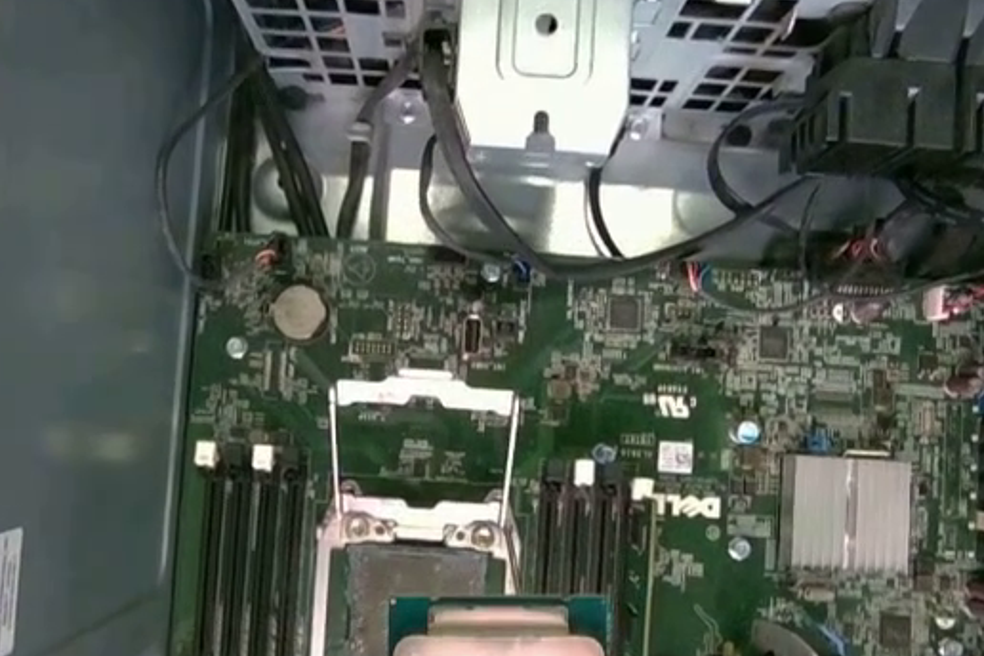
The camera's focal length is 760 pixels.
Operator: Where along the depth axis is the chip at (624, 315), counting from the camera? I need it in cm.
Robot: 28.9 centimetres.
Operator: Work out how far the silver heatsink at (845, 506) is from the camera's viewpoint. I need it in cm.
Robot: 27.5 centimetres.
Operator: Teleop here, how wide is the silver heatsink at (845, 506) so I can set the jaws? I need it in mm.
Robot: 46 millimetres.
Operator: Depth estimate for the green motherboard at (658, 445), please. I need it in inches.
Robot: 11.3 inches.
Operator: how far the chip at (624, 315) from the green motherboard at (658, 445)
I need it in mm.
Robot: 51 millimetres.
